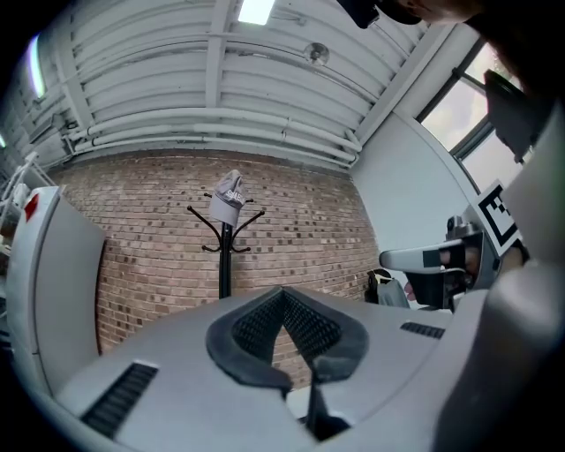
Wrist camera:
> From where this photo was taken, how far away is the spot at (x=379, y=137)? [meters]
around 1.33 m
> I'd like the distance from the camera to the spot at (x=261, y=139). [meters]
around 1.36 m
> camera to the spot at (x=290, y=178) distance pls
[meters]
around 1.40 m
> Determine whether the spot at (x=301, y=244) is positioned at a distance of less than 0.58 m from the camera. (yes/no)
no
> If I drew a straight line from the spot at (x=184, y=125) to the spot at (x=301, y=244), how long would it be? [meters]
around 1.56 m
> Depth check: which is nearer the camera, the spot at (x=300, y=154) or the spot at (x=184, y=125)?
the spot at (x=184, y=125)
